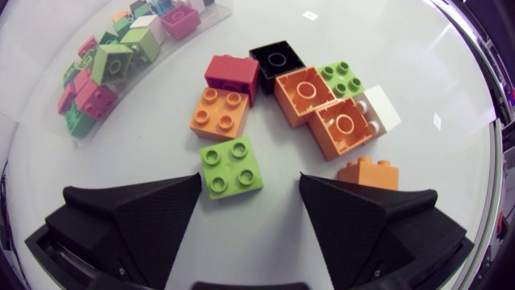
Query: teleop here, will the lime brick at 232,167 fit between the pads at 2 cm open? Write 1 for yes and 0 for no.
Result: 0
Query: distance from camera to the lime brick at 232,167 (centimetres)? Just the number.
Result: 10.2
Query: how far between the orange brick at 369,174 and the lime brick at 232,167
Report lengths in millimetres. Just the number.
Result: 79
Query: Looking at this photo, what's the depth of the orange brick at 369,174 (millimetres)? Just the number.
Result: 84
